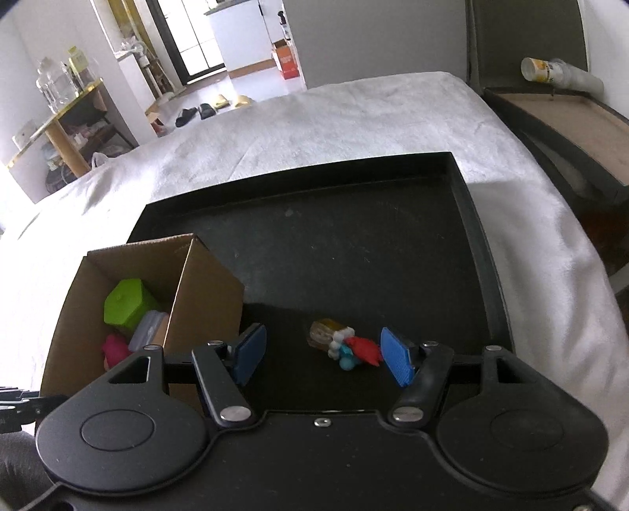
From the camera, how far is pixel (492, 191) (inches)?

~11.2 inches

is there a black tray here

yes

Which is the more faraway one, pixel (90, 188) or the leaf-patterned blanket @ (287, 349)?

no leaf-patterned blanket in view

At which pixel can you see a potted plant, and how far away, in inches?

potted plant not visible

